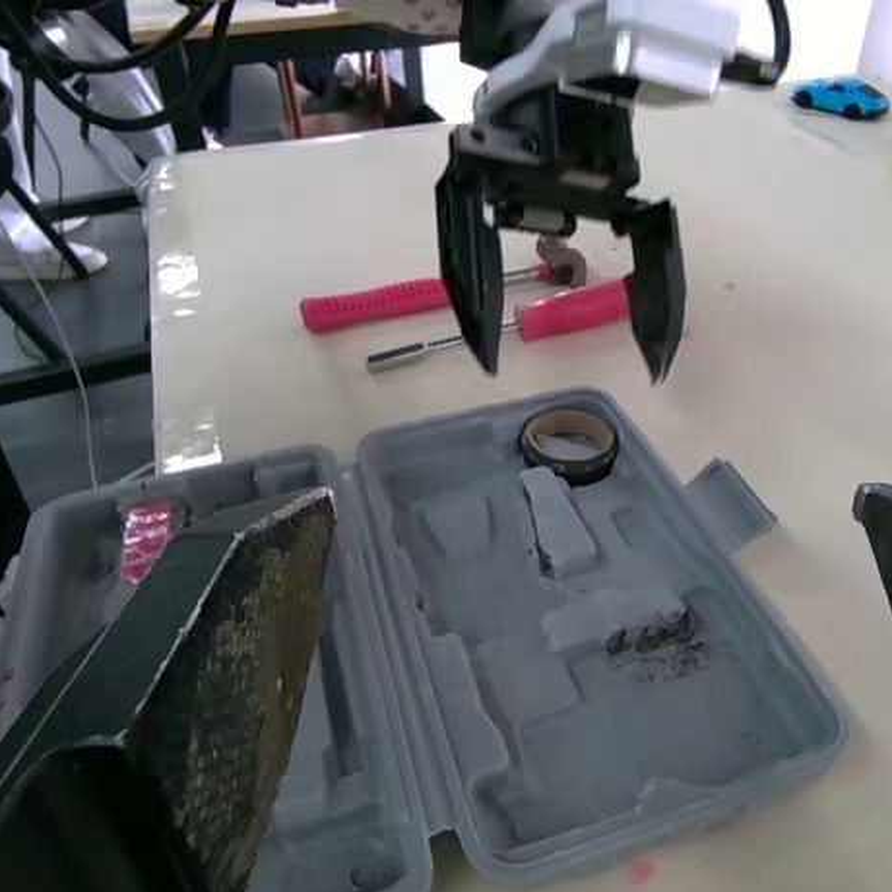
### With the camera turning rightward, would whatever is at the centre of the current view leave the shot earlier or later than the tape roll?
Earlier

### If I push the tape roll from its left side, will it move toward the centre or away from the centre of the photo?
Away from the centre

